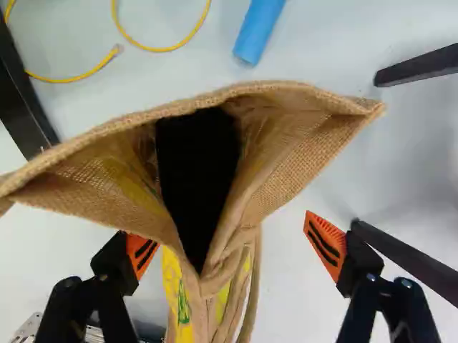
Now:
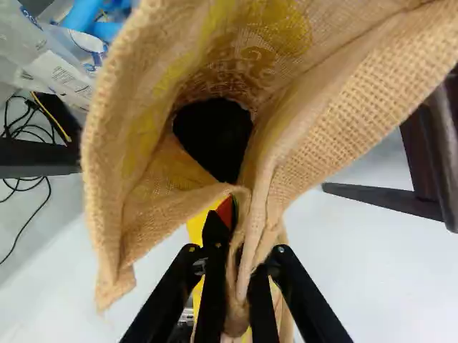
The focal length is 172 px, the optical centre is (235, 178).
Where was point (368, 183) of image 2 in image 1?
[404, 236]
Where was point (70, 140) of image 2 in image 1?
out of view
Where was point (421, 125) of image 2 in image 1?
out of view
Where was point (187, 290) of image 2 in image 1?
on the gripper
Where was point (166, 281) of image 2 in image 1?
on the gripper
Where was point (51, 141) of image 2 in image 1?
out of view
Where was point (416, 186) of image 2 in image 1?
out of view
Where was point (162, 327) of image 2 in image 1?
on the gripper
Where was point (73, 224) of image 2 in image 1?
out of view
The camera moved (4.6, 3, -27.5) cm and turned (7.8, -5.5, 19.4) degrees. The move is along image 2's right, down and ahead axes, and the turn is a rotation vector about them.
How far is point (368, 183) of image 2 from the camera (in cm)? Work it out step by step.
In image 1: (404, 236)
Lens distortion: too large to triangulate
Depth: about 72.2 cm
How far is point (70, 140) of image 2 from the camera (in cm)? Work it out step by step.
In image 1: out of view, so can't triangulate
Depth: about 58.9 cm
